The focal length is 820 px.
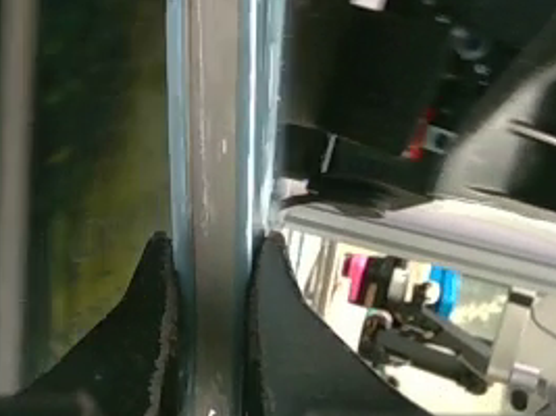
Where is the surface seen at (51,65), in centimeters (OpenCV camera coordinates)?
(-5.1, -3.2, 17.8)

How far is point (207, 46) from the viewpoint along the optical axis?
10.3 cm

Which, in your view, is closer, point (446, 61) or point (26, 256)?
point (26, 256)

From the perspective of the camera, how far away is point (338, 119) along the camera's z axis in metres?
0.30

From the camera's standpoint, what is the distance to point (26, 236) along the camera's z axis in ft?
0.61

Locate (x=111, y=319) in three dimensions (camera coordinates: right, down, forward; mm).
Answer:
(-20, 13, 98)

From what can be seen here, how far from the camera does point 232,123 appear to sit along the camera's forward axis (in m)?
0.11

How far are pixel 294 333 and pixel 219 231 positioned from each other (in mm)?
26

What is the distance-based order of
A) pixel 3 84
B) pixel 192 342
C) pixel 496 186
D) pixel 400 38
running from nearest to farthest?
pixel 192 342, pixel 3 84, pixel 496 186, pixel 400 38

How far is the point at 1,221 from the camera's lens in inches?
7.17

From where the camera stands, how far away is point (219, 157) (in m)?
0.11

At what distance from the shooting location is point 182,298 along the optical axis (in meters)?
0.11

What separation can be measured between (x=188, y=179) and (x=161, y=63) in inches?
4.95

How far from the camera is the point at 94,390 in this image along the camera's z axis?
3.07 inches

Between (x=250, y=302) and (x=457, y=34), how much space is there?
214 millimetres

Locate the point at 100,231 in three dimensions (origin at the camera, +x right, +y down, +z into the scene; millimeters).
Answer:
(-48, 6, 218)

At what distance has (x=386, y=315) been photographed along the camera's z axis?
1619 mm

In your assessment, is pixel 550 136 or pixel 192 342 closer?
pixel 192 342

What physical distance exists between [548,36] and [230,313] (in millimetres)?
175

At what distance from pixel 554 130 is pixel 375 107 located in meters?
0.07

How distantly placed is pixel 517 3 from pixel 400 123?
0.06 m

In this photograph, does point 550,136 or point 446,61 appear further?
point 446,61

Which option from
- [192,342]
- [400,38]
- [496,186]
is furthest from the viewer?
[400,38]
